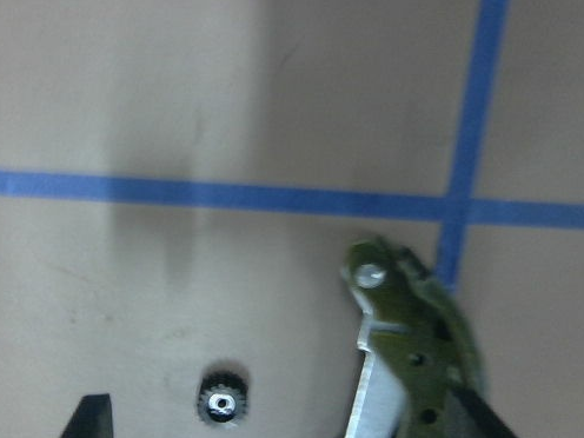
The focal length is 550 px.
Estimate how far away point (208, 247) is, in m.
0.240
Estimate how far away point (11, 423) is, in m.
0.269
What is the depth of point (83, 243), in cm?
24.3
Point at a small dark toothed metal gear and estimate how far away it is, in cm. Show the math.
Pixel: (223, 397)
Opposite edges: (198, 399), (246, 399)
Size in the image = 246 − 198 = 48 px
Real size ≈ 2.2 cm
Distance from the camera = focal length × real size ÷ size in the image = 550 × 2.2 ÷ 48 = 25.2 cm
